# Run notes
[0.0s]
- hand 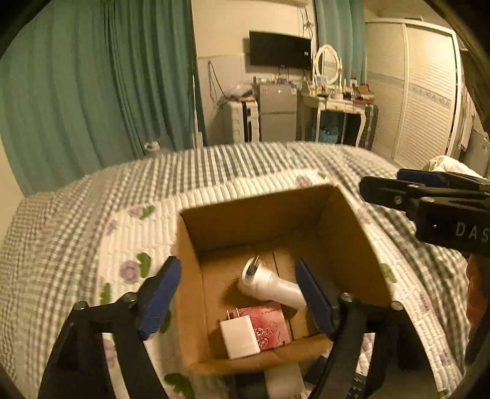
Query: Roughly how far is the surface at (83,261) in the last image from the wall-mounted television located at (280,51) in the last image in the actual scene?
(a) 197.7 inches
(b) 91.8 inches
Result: (b)
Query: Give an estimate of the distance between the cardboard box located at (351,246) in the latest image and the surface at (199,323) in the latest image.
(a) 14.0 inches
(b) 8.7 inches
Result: (b)
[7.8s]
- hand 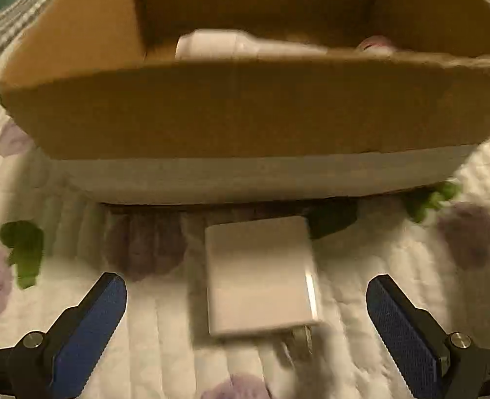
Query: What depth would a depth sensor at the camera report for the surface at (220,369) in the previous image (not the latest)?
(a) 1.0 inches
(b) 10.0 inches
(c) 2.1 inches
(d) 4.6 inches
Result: (d)
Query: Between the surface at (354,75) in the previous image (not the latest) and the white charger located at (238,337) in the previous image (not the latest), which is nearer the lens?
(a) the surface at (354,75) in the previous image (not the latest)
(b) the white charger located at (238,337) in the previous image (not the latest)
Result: (b)
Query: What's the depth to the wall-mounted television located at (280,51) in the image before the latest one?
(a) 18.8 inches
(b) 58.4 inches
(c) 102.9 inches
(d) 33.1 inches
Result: (b)
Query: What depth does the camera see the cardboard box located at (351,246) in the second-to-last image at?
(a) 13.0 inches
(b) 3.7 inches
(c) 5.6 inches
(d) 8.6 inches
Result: (d)
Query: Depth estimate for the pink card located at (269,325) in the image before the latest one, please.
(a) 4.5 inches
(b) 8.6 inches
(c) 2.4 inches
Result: (b)
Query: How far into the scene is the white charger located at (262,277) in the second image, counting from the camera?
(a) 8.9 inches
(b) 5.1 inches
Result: (b)
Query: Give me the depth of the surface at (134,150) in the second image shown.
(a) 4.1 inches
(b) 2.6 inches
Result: (a)
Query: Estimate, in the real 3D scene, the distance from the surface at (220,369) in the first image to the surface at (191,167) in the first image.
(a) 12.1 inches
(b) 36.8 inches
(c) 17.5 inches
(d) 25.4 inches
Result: (c)
